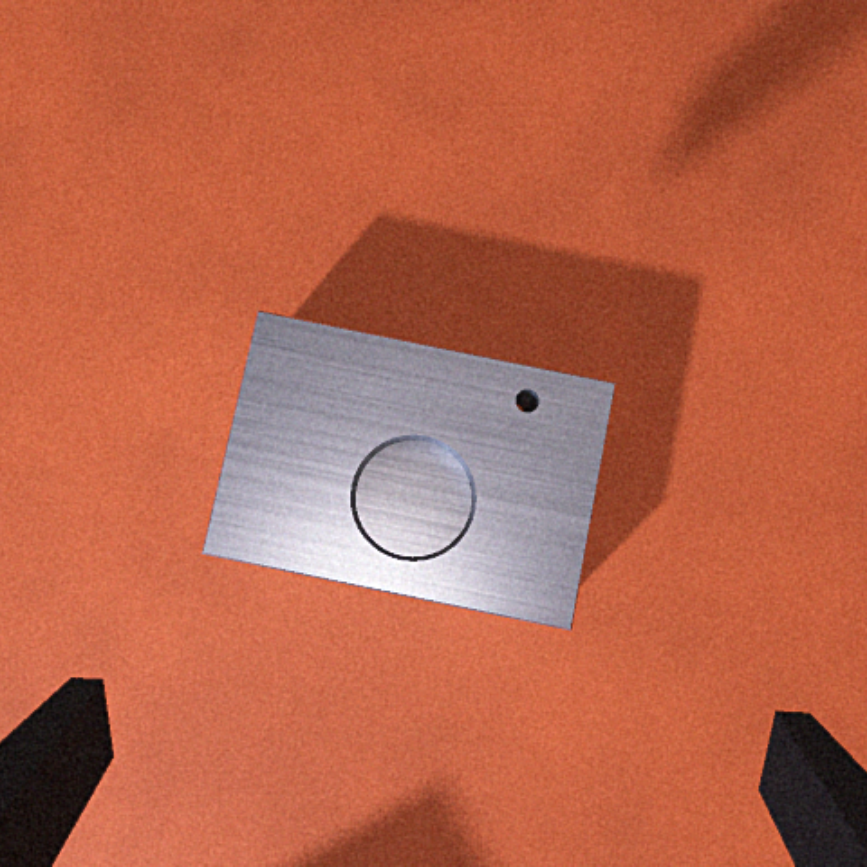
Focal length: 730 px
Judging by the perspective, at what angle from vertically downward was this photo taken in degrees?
6°
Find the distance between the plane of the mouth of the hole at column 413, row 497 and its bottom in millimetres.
14 millimetres
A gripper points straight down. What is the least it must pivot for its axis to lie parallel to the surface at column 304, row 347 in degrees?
90°
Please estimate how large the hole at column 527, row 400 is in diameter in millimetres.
5 millimetres
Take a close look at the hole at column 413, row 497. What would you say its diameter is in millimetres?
26 millimetres
